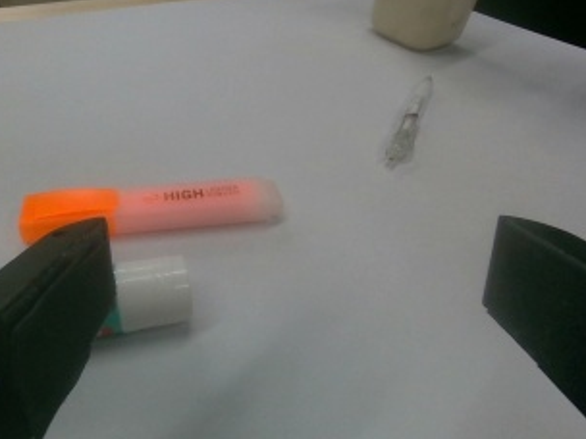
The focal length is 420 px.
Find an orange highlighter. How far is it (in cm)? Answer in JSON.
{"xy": [137, 210], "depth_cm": 19.4}
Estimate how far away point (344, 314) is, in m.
0.181
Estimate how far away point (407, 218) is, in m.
0.233
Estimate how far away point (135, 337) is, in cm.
16.2
